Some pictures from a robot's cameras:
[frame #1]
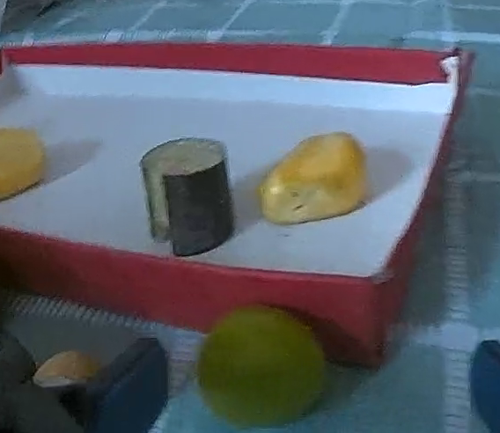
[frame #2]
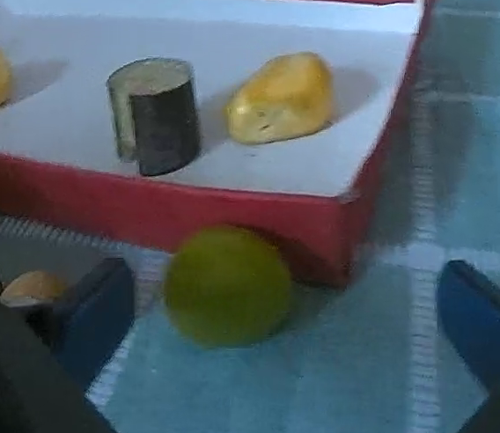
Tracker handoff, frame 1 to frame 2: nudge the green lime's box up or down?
Up.
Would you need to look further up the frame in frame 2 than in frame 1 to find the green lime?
Yes.
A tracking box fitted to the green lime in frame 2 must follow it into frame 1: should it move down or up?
Down.
